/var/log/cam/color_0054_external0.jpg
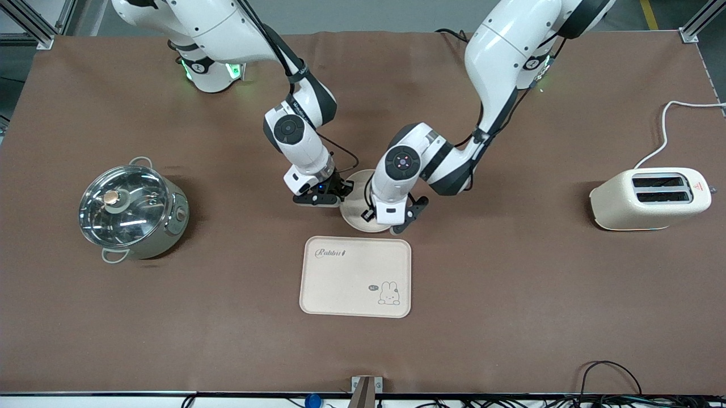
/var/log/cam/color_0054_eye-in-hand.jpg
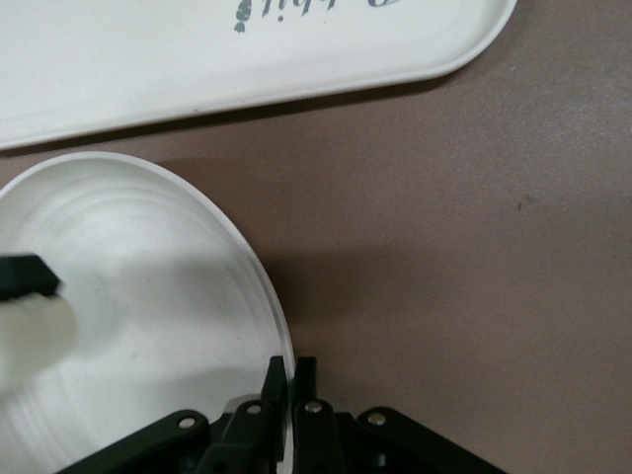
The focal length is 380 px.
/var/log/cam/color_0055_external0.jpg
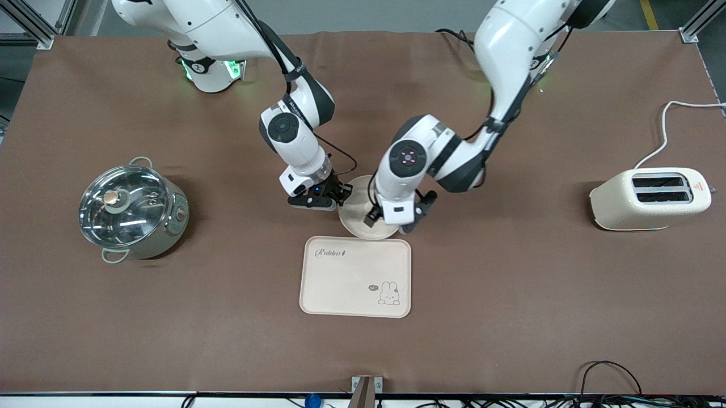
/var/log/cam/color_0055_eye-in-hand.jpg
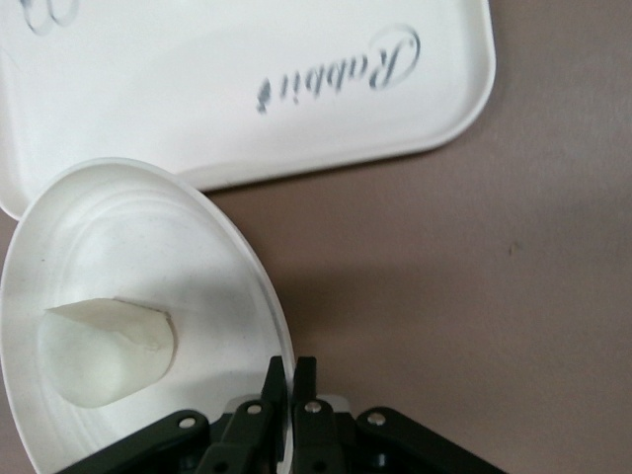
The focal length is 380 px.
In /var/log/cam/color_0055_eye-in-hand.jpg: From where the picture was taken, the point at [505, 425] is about 7.1 inches away.
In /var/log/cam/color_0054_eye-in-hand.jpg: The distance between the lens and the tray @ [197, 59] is 6.9 inches.
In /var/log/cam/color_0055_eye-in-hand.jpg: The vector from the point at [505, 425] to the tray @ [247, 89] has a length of 8.3 inches.
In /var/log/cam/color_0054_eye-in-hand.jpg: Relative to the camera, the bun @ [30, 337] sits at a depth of 7.4 inches.
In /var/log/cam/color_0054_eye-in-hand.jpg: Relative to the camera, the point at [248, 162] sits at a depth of 6.9 inches.
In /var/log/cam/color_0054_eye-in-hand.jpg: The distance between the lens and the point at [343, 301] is 6.7 inches.
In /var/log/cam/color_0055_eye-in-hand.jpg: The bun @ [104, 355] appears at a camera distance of 6.2 inches.
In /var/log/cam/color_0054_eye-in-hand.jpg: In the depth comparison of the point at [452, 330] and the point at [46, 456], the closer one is the point at [452, 330].
